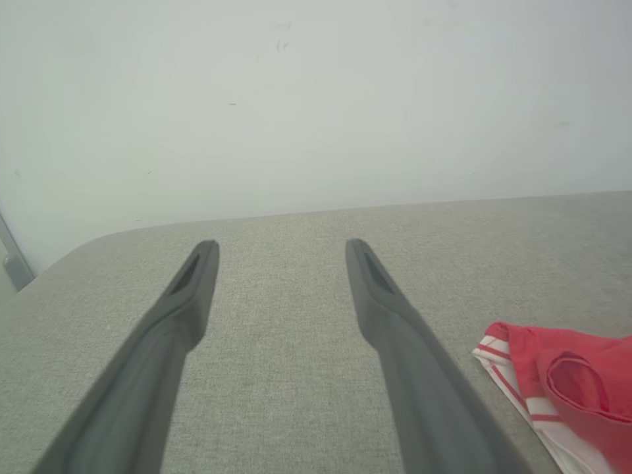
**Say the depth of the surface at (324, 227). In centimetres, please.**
46.5 cm.

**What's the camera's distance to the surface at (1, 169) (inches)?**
26.3 in.

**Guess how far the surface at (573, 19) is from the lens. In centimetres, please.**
57.8 cm.

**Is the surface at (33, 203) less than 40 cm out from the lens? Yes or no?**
No.

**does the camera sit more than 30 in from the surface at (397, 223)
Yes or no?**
No.

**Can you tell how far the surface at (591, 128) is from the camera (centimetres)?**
67.5 cm.

